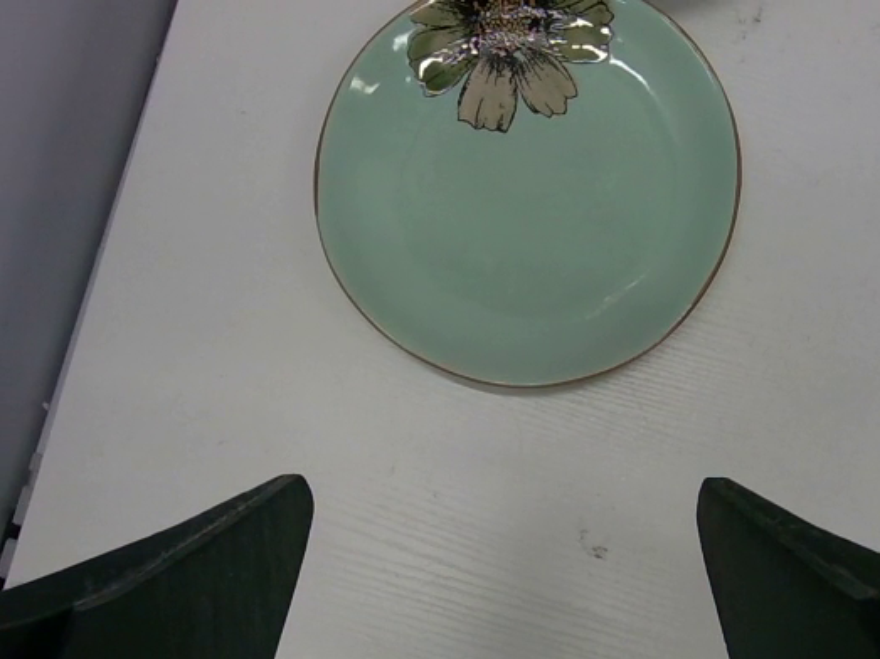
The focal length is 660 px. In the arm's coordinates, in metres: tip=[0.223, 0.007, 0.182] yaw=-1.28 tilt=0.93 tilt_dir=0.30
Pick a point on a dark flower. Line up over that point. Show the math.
Dark flower: pixel (502, 76)
Where the gripper would land: (523, 466)
Gap right in the picture ≈ -0.010 m
Gap up in the picture ≈ 0.190 m
Picture right, in the arm's axes = (cos(yaw), sin(yaw)) = (cos(-1.28), sin(-1.28)) = (0.287, -0.958)
Picture up, in the arm's axes = (-sin(yaw), cos(yaw)) = (0.958, 0.287)
Move = gap right × picture right + gap up × picture up = -0.010 × (0.287, -0.958) + 0.190 × (0.958, 0.287) = (0.179, 0.064) m
Goal = tip + move = (0.223, 0.007) + (0.179, 0.064) = (0.402, 0.071) m
Length of the move = √(0.179² + 0.064²) = 0.190 m
Lined up to begin with (within 0.02 m)? 0.190 ≥ 0.02, so no
